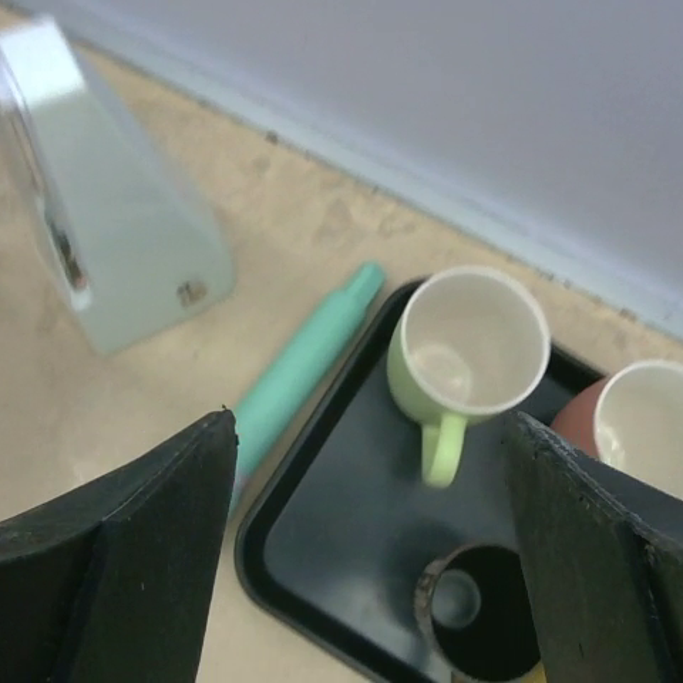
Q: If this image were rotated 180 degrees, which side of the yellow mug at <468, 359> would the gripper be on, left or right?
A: right
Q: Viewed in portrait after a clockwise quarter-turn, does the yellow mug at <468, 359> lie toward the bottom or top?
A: bottom
